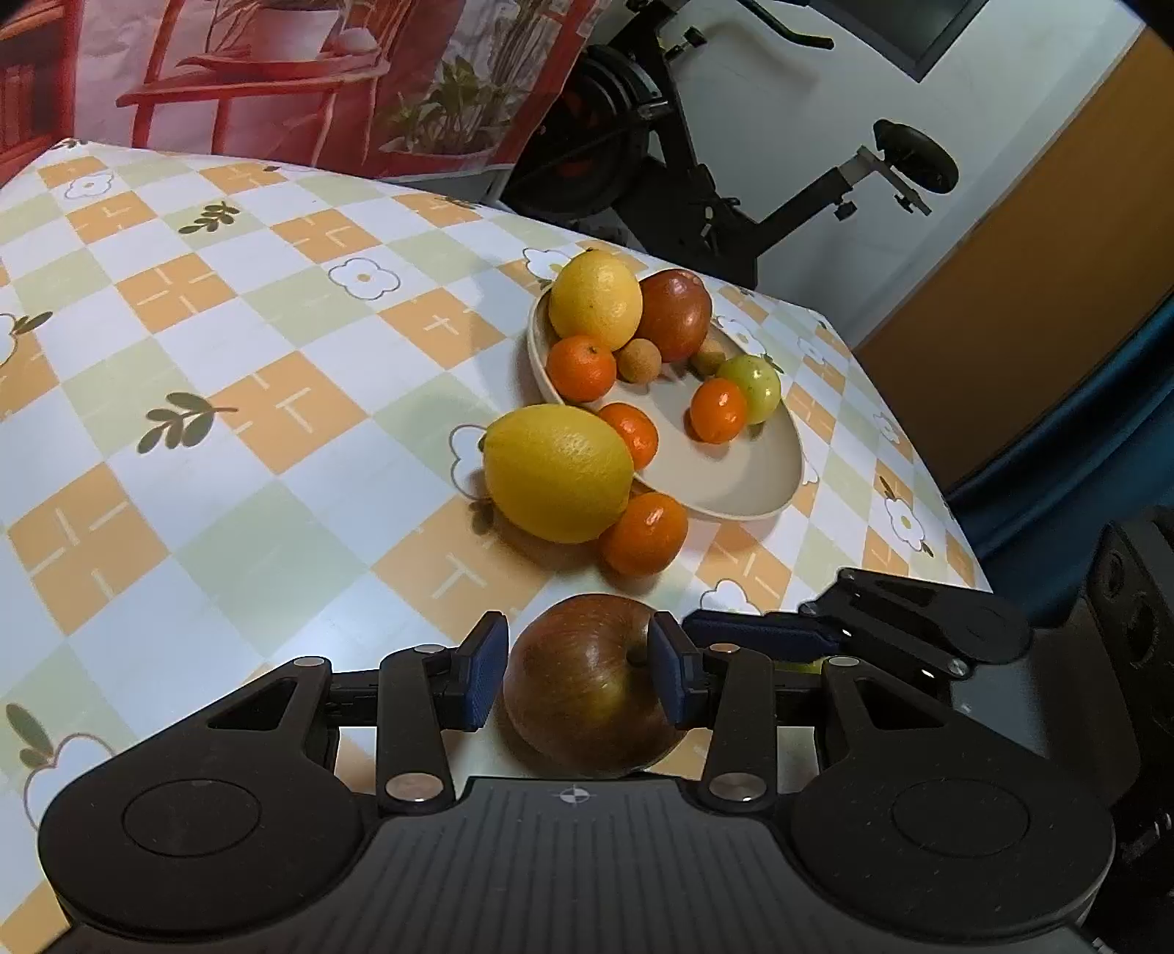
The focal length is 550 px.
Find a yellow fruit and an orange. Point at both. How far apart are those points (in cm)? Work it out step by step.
Yellow fruit: at (556, 465), depth ≈ 21.0 cm
Orange: at (637, 422), depth ≈ 27.2 cm
Gap across the image ≈ 4.6 cm
Depth gap = 27.2 - 21.0 = 6.2 cm
Straight-line distance = √(gap across the image² + depth gap²) = √(4.6² + 6.2²) = 7.7 cm
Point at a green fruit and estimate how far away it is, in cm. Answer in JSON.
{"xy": [748, 372], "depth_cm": 34.1}
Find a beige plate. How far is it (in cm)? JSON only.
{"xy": [748, 478], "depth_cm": 33.6}
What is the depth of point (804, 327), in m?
0.582
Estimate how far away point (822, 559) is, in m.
0.336
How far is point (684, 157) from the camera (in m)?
1.063
